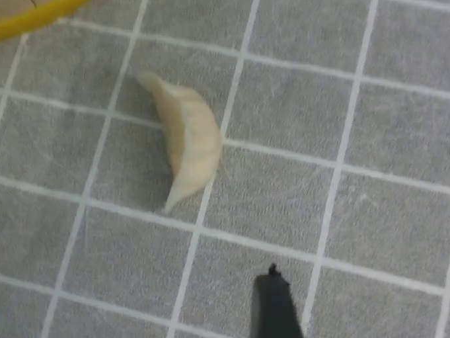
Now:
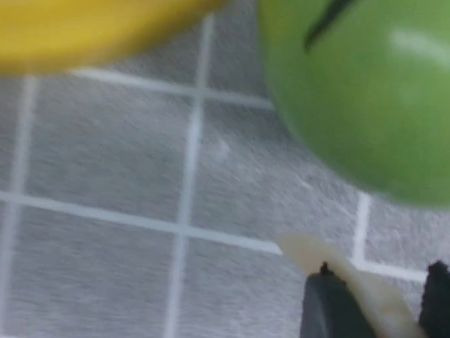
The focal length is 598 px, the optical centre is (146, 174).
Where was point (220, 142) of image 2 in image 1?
out of view
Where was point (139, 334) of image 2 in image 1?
out of view
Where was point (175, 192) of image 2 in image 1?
out of view
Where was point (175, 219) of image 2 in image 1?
out of view
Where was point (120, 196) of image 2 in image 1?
out of view
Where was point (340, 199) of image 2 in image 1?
out of view
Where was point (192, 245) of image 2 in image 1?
out of view
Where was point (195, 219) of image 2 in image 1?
out of view
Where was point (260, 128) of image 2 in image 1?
out of view
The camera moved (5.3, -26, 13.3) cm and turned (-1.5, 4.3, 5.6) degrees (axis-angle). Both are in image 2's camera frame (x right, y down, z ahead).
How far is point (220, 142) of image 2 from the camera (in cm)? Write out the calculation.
In image 1: out of view, so can't triangulate
Depth ≈ 16.0 cm
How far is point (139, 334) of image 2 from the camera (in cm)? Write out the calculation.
In image 1: out of view, so can't triangulate
Depth ≈ 15.6 cm
